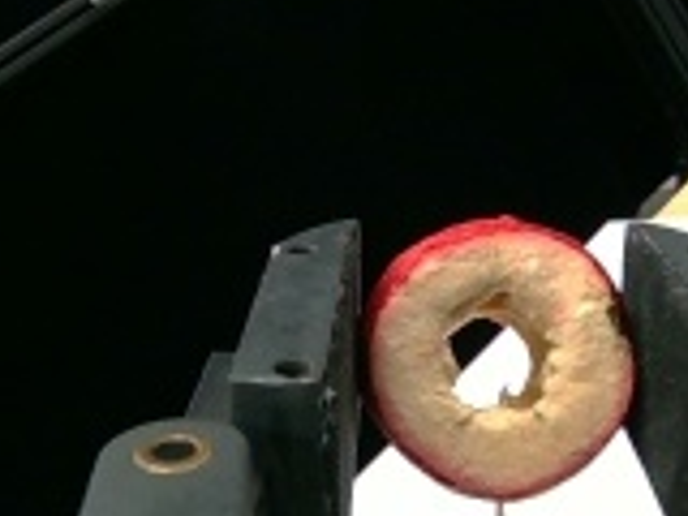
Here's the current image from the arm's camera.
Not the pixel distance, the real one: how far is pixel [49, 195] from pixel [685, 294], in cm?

126.3

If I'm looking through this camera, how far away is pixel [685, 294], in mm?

85

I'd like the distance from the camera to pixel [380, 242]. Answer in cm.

146.7

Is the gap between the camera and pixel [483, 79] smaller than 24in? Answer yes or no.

No

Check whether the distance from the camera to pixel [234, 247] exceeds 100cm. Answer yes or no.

Yes

